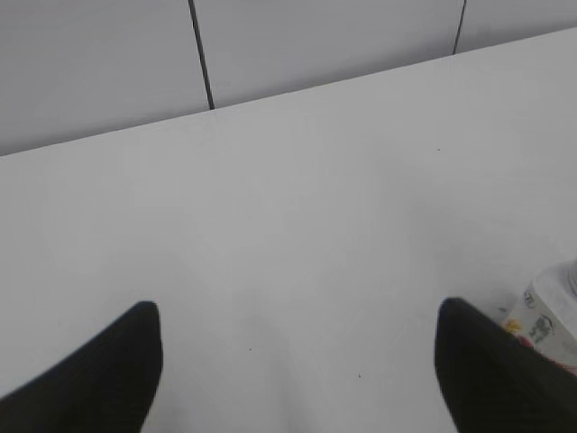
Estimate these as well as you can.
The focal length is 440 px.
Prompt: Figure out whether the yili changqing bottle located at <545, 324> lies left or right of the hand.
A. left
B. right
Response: B. right

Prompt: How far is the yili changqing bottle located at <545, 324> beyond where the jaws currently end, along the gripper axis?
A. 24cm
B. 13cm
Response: B. 13cm

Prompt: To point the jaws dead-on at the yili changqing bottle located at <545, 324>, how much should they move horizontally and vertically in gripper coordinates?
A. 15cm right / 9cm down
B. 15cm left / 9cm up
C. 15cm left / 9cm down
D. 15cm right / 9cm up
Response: A. 15cm right / 9cm down

